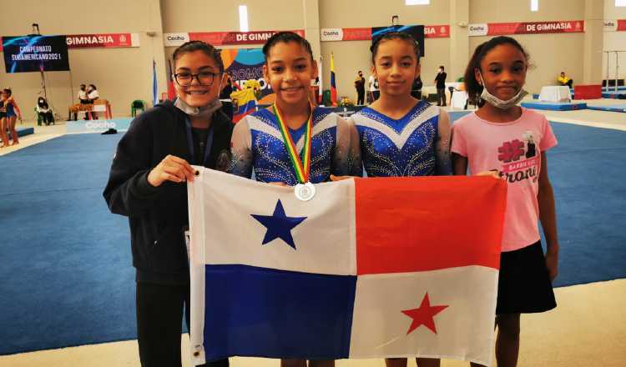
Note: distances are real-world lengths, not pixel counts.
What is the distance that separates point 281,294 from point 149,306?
0.53 m

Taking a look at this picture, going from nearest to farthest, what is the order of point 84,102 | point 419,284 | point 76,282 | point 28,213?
1. point 419,284
2. point 76,282
3. point 28,213
4. point 84,102

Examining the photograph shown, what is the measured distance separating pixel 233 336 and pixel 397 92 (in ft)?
3.99

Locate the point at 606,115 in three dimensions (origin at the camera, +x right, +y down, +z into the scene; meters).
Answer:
(9.07, -2.10, 15.39)

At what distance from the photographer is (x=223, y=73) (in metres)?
2.21

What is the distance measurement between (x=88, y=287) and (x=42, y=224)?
2413 mm

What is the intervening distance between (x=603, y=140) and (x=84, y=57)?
20.4 meters

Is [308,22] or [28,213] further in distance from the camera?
[308,22]

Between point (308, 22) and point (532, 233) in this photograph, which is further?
point (308, 22)

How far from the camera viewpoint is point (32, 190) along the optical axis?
7992 mm

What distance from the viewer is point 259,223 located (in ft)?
6.35

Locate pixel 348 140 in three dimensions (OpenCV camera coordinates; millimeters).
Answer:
(153, -185, 2145)

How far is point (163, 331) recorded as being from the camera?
201cm

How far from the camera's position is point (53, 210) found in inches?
263

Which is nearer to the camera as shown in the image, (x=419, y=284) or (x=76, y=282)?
(x=419, y=284)

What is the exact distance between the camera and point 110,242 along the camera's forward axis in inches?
209

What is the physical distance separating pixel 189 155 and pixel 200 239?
0.35 metres

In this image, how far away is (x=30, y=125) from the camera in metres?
20.5

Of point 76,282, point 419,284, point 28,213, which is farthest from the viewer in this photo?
point 28,213

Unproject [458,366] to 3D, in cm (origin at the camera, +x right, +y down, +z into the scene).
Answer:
(78, 99, 268)

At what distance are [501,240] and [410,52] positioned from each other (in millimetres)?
864

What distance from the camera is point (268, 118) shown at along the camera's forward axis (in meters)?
2.13

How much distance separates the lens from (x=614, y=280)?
3652mm
